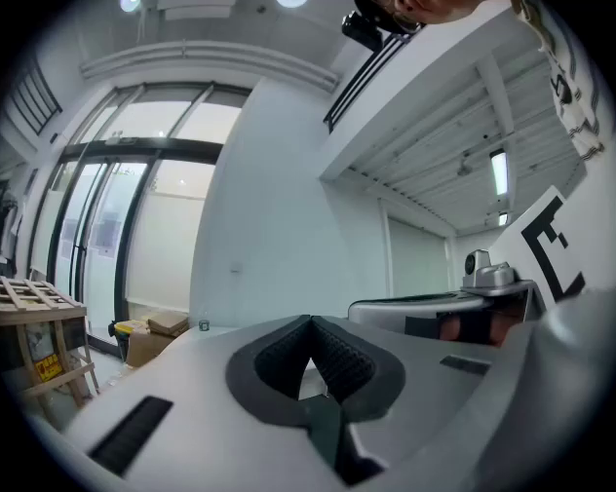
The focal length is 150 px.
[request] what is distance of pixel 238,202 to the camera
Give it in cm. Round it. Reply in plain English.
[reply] Looking through the camera, pixel 238,202 is about 129 centimeters away.
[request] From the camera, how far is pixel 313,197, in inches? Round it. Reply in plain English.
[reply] The distance from the camera to pixel 313,197 is 65 inches.
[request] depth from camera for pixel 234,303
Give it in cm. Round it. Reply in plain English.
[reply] Pixel 234,303 is at a depth of 113 centimeters.
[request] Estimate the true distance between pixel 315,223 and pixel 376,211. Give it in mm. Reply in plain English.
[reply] The direct distance between pixel 315,223 and pixel 376,211 works out to 1118 millimeters.
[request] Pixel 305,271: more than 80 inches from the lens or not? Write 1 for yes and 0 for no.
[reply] 0
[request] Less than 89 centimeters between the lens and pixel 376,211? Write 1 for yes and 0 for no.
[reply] 0
